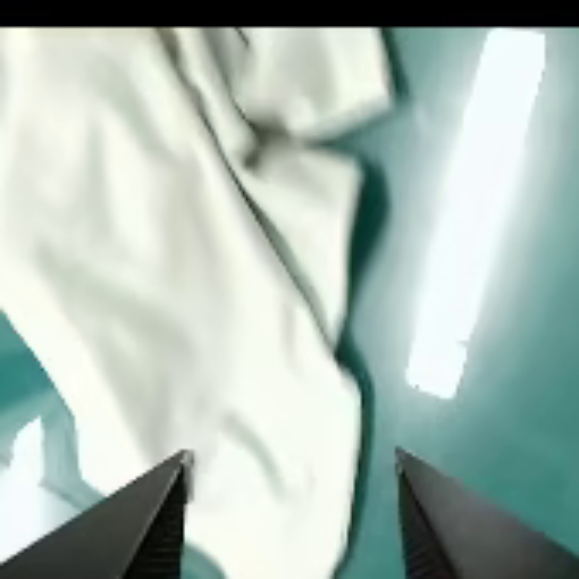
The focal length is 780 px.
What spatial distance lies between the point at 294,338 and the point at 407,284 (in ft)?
0.202

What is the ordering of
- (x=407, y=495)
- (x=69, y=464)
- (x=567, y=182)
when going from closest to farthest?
(x=407, y=495), (x=567, y=182), (x=69, y=464)

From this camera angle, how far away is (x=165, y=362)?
1.389 feet

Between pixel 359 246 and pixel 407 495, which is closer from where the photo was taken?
pixel 407 495

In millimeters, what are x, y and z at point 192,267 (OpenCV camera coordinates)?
(-50, -11, 405)

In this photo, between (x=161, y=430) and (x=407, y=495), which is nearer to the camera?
(x=407, y=495)

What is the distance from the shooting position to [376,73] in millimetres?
339

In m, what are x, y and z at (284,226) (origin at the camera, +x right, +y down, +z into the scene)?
(-0.003, -0.030, 0.372)

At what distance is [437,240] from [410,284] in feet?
0.081

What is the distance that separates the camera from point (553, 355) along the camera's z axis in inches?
13.31

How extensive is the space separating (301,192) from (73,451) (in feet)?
0.904

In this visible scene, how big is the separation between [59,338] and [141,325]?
5.3 centimetres

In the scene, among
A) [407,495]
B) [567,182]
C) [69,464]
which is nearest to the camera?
[407,495]

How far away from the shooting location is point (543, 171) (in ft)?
1.081

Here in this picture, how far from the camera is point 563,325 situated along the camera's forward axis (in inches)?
13.14

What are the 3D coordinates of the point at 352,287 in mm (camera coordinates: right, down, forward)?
(31, -1, 385)

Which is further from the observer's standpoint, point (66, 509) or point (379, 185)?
point (66, 509)

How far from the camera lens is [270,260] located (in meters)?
0.386

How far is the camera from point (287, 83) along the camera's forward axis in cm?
35.2

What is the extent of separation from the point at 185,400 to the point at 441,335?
14.8 centimetres

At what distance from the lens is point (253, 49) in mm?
357

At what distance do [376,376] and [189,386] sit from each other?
10.6cm

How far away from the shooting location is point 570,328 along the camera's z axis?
33.3cm
